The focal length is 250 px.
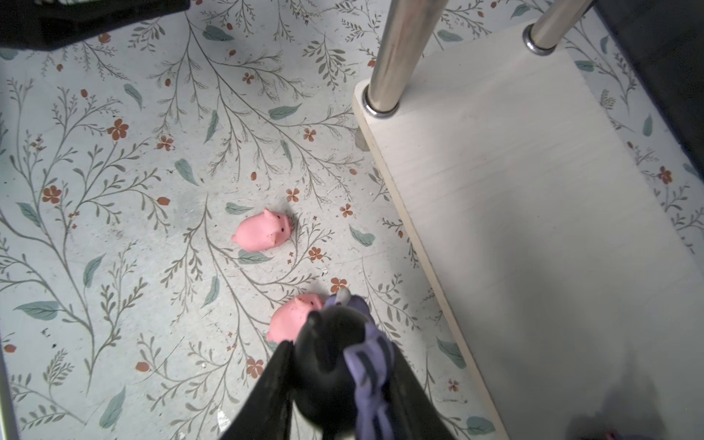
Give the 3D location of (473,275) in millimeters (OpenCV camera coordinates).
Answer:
(96, 41, 176)

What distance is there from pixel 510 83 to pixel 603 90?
7.71 inches

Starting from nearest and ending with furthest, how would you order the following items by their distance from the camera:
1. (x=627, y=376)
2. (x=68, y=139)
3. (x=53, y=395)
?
(x=627, y=376) < (x=53, y=395) < (x=68, y=139)

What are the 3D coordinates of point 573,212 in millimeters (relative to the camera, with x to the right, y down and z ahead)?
(182, -1, 191)

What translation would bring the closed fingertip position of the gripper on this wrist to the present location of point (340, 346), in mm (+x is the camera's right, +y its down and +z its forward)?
(1, -12, -19)

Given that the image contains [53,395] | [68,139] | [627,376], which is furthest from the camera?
[68,139]

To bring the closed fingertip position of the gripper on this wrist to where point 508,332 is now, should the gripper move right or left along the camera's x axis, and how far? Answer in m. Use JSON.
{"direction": "right", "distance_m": 0.118}

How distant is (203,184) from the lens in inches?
9.34

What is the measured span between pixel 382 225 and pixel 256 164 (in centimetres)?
13.7

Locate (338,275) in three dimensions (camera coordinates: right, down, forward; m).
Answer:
(-0.001, 0.054, 0.232)

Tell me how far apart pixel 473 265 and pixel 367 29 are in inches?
10.39

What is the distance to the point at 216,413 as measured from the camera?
20.5 cm

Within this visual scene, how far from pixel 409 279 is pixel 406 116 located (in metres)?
0.139

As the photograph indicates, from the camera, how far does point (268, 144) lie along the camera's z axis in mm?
250

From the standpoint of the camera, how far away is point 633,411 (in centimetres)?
16.7

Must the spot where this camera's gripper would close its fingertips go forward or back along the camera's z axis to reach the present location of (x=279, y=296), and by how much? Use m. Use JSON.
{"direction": "forward", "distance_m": 0.130}

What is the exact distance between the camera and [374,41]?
11.08 inches

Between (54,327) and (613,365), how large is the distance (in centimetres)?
43.1

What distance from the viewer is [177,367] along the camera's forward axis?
0.208 m

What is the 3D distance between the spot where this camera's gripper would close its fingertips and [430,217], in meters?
0.120

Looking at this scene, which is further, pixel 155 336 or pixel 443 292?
pixel 155 336

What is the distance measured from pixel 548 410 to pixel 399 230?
6.15 inches

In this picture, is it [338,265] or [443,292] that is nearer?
[443,292]

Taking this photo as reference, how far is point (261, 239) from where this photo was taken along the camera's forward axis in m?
0.208

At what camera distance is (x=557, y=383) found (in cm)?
16.7

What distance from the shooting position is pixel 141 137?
24.1 cm

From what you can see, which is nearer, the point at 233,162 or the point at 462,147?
the point at 462,147
